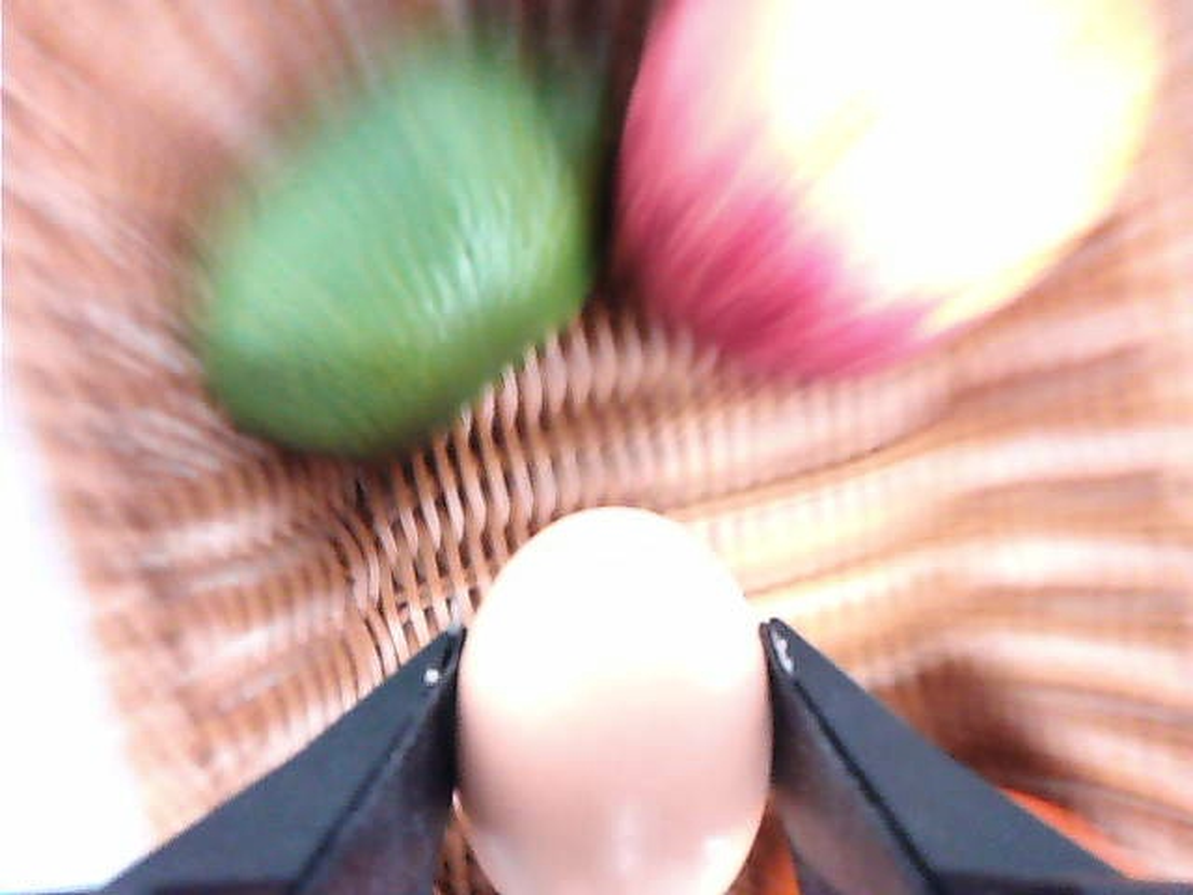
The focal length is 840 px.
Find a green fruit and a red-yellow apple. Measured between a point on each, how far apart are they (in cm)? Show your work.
Green fruit: at (392, 252), depth ≈ 13.4 cm
Red-yellow apple: at (897, 168), depth ≈ 12.1 cm
Difference across the image ≈ 7.6 cm
Depth difference = 13.4 − 12.1 = 1.3 cm
Total distance = √(difference across the image² + depth difference²) = √(7.6² + 1.3²) = 7.7 cm
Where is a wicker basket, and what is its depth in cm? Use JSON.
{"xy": [558, 467], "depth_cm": 19.1}
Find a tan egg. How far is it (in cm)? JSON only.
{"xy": [610, 702], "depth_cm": 9.5}
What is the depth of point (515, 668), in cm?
9.9
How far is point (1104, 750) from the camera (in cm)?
16.9
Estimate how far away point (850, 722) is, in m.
0.094
